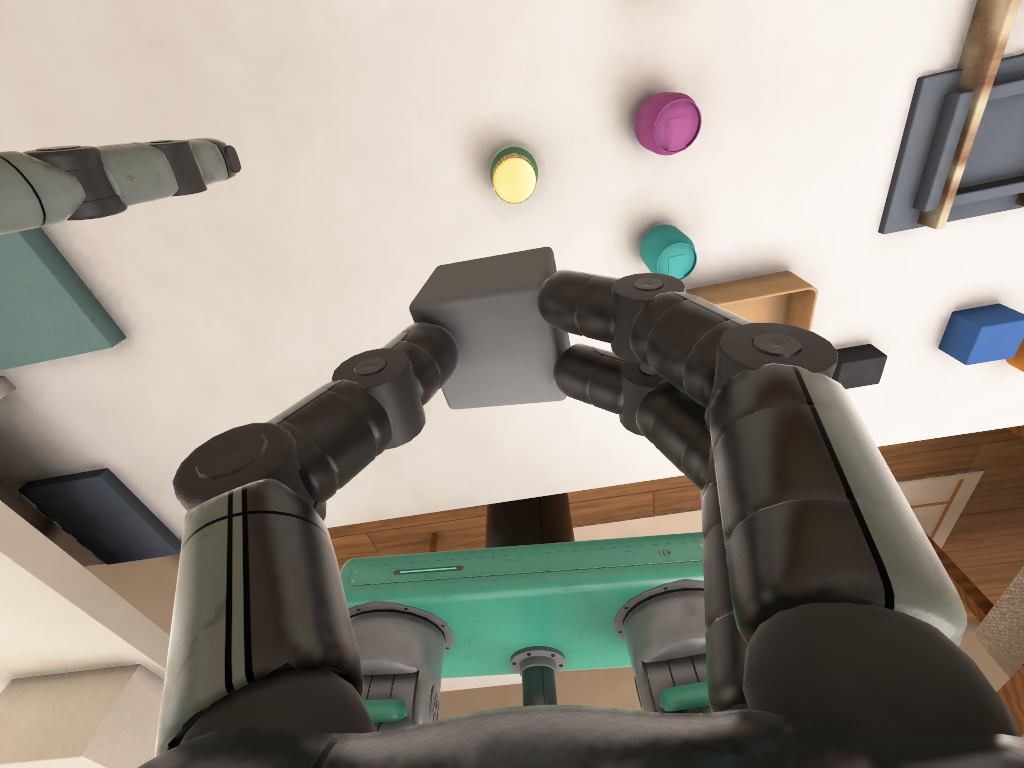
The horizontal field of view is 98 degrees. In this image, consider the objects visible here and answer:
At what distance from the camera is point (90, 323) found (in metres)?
0.469

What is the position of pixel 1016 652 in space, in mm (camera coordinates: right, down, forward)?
(1597, 850, 1396)

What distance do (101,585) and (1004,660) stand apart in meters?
2.412

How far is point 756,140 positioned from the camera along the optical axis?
402mm

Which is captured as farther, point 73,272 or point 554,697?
point 554,697

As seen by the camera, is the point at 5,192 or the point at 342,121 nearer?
the point at 5,192

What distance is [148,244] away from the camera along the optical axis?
1.469ft

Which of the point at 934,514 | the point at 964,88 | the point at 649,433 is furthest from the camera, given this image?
the point at 934,514

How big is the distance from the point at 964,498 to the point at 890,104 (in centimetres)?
215.9

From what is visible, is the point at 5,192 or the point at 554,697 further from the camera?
the point at 554,697

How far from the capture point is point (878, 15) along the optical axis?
35.3cm

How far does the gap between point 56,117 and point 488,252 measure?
1.288ft

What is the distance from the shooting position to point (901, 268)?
471 millimetres

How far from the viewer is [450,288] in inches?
5.02

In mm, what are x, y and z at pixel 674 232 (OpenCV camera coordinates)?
(150, -140, 407)

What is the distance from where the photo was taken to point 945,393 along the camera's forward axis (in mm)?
564

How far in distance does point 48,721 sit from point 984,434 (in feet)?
8.433

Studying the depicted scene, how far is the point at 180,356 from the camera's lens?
52.1 centimetres

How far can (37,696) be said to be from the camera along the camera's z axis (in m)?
0.640

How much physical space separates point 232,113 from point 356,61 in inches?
4.76

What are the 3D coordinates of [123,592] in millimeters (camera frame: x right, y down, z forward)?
(-1434, 770, 1628)

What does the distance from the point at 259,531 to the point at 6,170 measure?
0.524 ft

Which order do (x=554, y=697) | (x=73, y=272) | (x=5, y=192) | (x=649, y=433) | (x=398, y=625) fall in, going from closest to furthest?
(x=649, y=433)
(x=5, y=192)
(x=73, y=272)
(x=398, y=625)
(x=554, y=697)
